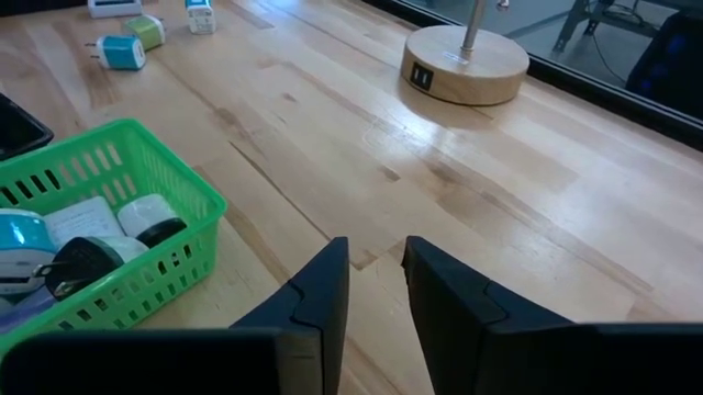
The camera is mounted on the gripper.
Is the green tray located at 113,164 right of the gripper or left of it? Left
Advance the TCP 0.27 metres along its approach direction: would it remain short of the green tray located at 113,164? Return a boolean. False
